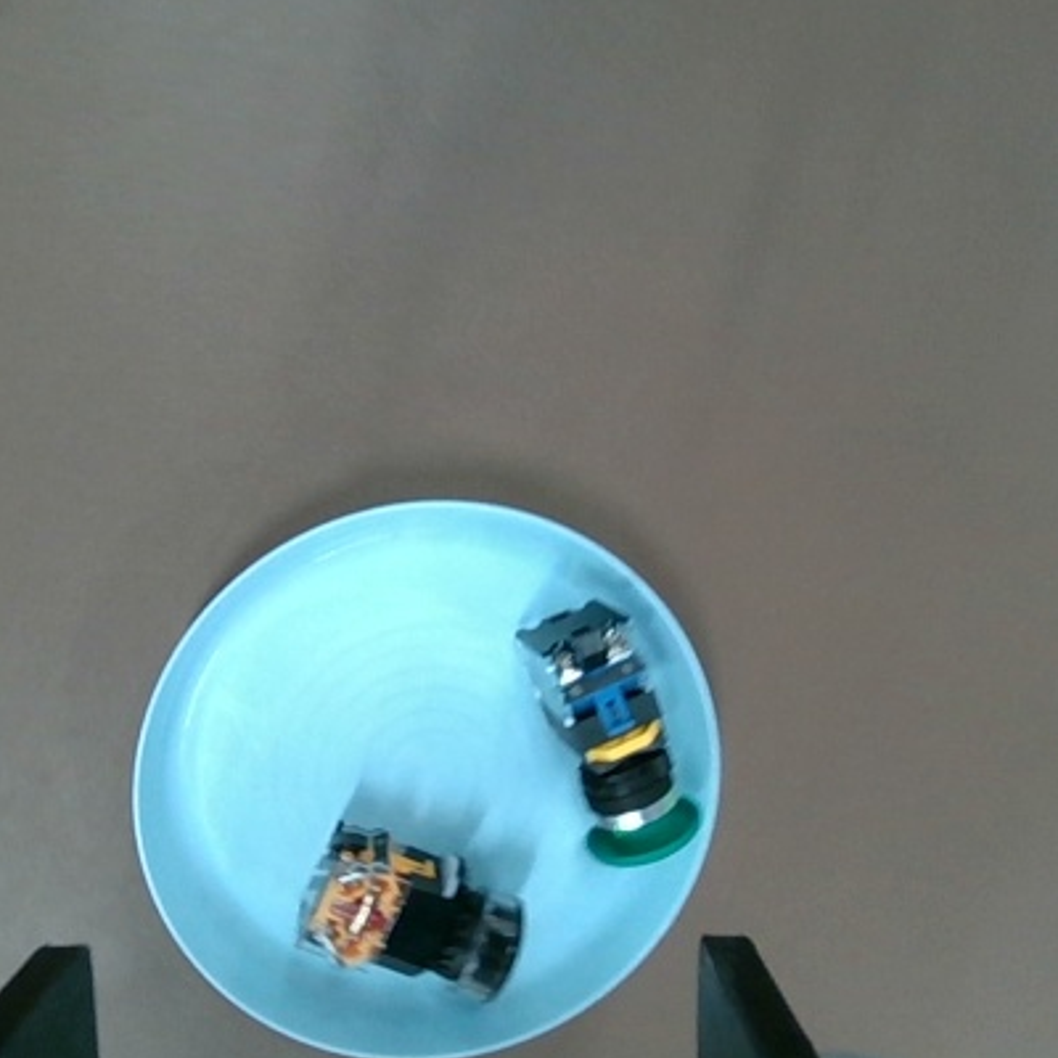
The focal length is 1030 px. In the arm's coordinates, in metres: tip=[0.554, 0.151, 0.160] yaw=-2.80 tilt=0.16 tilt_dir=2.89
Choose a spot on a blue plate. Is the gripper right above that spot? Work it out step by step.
Blue plate: at (347, 683)
Where the gripper would land: (362, 680)
Gap right in the image ≈ -0.005 m
Gap up in the image ≈ -0.001 m
Image right, in the arm's axes = (cos(yaw), sin(yaw)) = (cos(-2.80), sin(-2.80)) = (-0.942, -0.335)
Image up, in the arm's axes = (-sin(yaw), cos(yaw)) = (0.335, -0.942)
Move = gap right × image right + gap up × image up = -0.005 × (-0.942, -0.335) + (-0.001) × (0.335, -0.942) = (0.004, 0.003) m
Goal = tip + move = (0.554, 0.151) + (0.004, 0.003) = (0.558, 0.154) m
Length of the move = √(0.004² + 0.003²) = 0.005 m
Lined up (within 0.02 m)? 0.005 < 0.02, so yes
